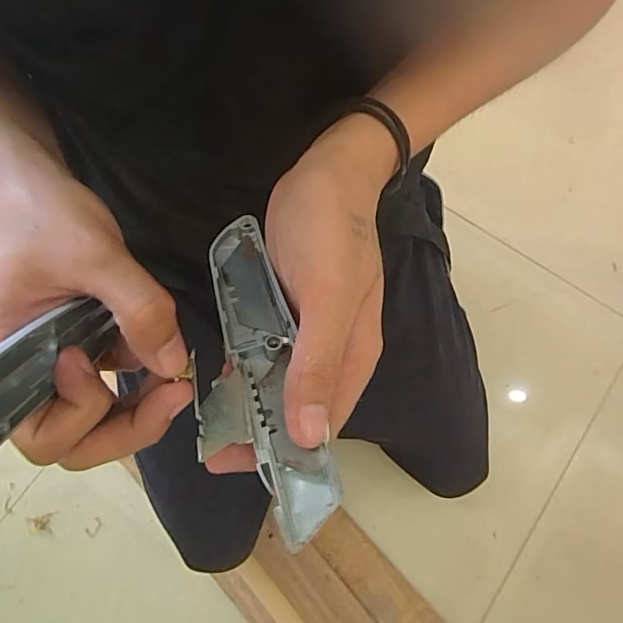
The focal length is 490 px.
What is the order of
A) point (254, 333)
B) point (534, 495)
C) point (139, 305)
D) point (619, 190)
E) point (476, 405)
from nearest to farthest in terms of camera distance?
point (139, 305)
point (254, 333)
point (476, 405)
point (534, 495)
point (619, 190)

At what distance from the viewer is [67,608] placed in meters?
0.630

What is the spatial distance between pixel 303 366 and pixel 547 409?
25.67 inches

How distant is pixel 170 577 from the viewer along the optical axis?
64.1 centimetres

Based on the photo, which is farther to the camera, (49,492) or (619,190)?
(619,190)

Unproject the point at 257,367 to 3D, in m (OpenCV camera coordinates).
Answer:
(-0.024, 0.024, 0.211)

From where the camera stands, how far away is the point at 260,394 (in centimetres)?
19.8

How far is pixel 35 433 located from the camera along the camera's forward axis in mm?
159

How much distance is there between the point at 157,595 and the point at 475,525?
1.426ft

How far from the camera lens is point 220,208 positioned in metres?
0.313

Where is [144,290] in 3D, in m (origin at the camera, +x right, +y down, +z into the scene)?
(-0.057, -0.007, 0.167)

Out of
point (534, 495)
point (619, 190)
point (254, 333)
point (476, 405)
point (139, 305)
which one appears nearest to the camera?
point (139, 305)

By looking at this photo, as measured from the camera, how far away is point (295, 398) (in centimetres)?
17.9

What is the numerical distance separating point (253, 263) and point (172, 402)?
3.17 inches

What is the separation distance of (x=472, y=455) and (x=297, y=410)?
50.1 centimetres

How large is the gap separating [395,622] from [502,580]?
15.7cm

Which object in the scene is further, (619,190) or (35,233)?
(619,190)

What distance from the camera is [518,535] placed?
675mm

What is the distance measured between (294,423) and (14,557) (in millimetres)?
672

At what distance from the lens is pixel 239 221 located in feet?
0.794

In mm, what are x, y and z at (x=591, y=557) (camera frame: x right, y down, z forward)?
(387, 341, 678)

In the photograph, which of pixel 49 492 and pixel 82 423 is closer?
pixel 82 423

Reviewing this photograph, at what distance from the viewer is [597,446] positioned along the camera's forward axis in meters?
0.699
